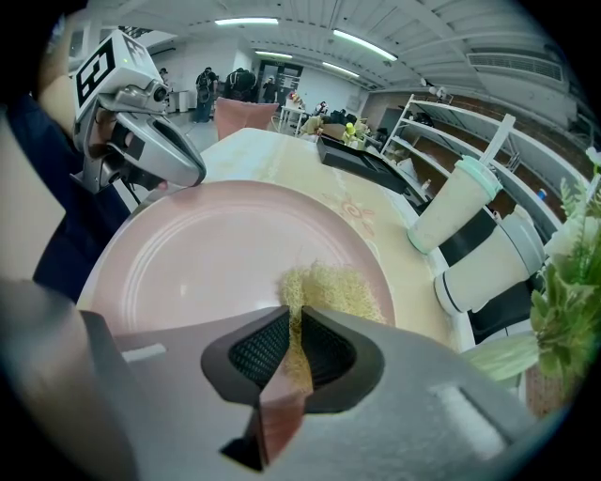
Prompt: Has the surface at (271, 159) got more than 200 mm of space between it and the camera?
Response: Yes

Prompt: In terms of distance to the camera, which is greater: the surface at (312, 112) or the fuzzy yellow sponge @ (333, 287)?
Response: The surface at (312, 112)

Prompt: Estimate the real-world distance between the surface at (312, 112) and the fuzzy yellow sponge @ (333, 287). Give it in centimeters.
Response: Roughly 530.7 cm

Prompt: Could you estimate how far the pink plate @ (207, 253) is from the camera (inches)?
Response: Roughly 4.9 in

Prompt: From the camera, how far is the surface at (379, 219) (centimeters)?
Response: Roughly 25.7 cm

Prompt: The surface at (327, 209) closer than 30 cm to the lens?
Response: Yes

